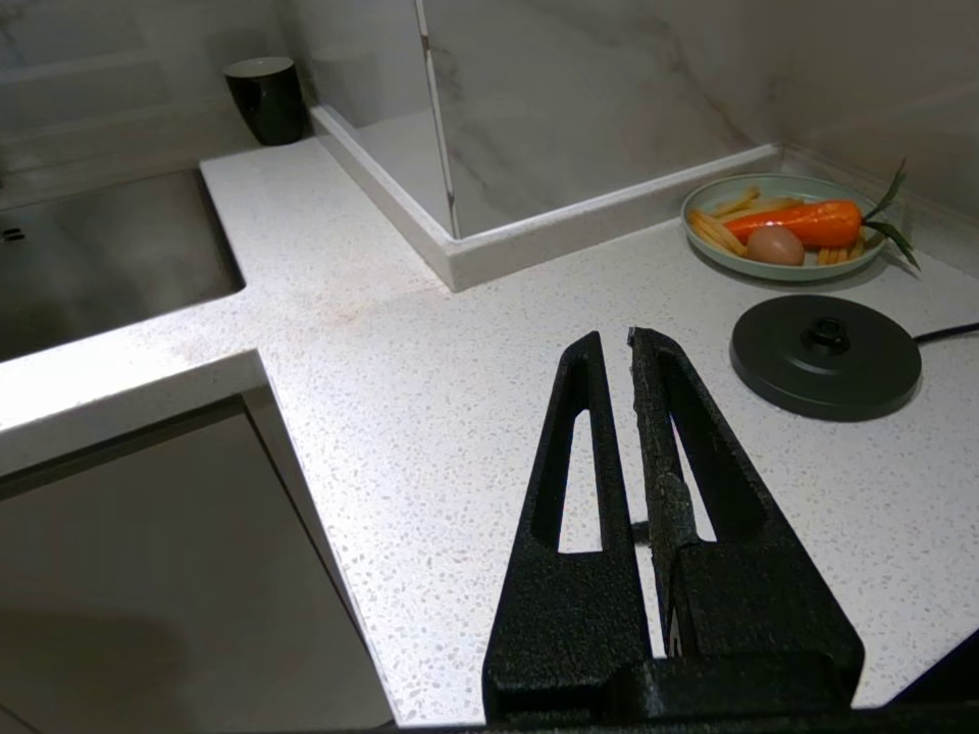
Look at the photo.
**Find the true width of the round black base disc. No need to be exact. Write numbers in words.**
thirteen centimetres

